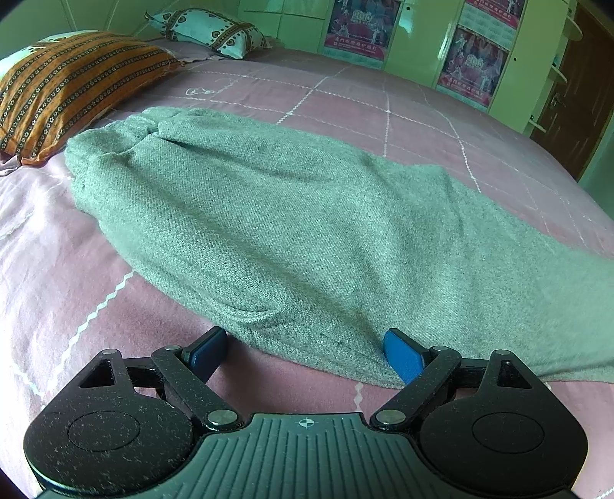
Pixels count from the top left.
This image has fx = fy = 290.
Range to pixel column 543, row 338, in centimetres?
It's 17.3 centimetres away.
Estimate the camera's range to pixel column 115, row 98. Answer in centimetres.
About 31.3 centimetres from the camera.
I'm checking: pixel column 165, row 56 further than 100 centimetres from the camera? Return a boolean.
False
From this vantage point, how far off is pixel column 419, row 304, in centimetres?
Roughly 16.9 centimetres.
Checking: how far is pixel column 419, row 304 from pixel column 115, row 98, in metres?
Best guess: 0.487 metres.
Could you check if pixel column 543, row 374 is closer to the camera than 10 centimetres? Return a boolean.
False
